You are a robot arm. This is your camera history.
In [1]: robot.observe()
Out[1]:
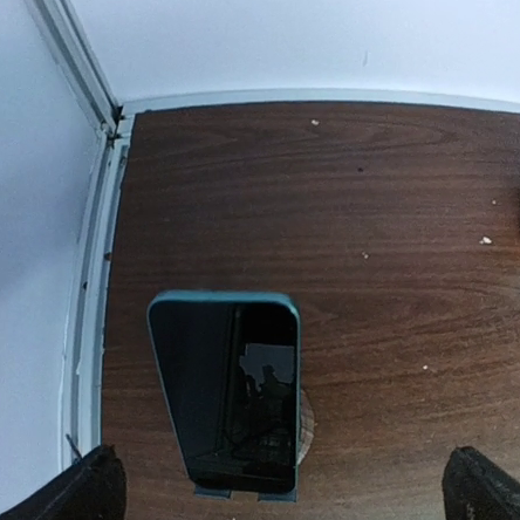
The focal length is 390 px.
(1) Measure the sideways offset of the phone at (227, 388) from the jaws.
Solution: 29 millimeters to the left
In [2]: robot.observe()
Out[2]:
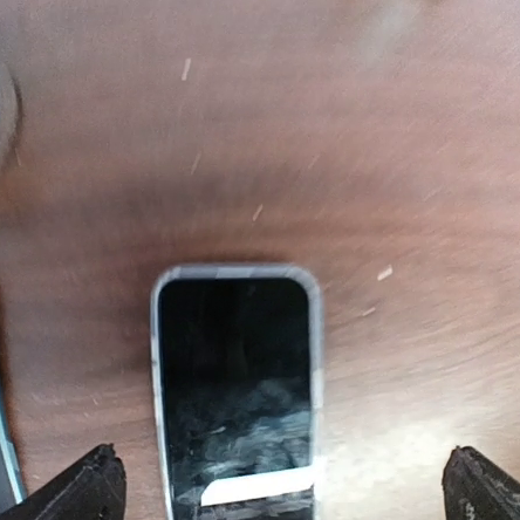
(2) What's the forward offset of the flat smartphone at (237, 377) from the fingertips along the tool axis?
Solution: 74 millimeters
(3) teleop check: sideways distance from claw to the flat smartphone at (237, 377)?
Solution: 21 millimeters to the left
